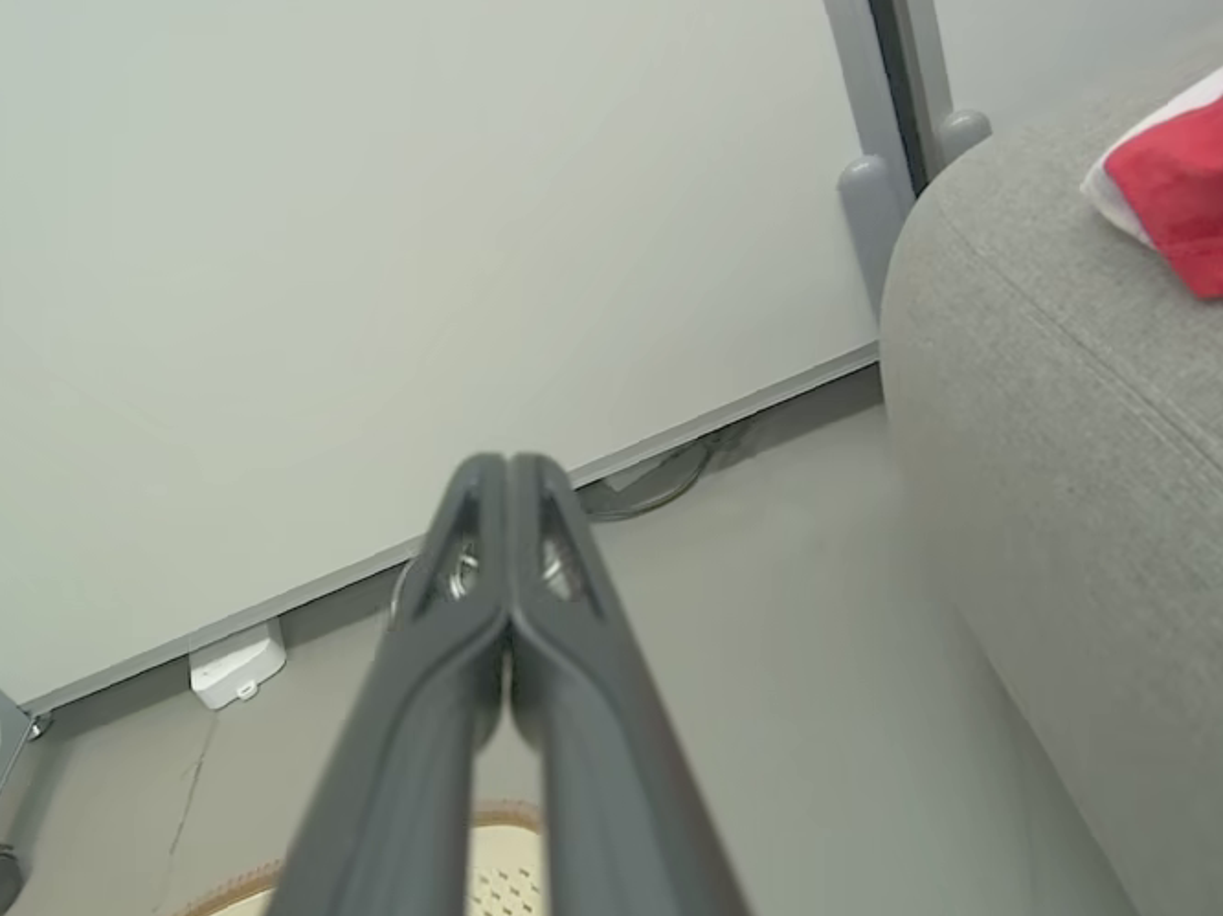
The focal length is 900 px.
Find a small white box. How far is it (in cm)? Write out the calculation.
Position in the image: (239, 658)
Edges: (191, 686), (283, 649)
Apparent span = √((283 − 191)² + (686 − 649)²) = 99 px
Real span ≈ 9.7 cm
Distance from the camera = focal length × real span ÷ apparent span = 900 × 9.7 ÷ 99 = 88.2 cm
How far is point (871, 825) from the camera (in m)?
0.537
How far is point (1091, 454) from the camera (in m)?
0.281
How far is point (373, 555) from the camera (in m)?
0.842
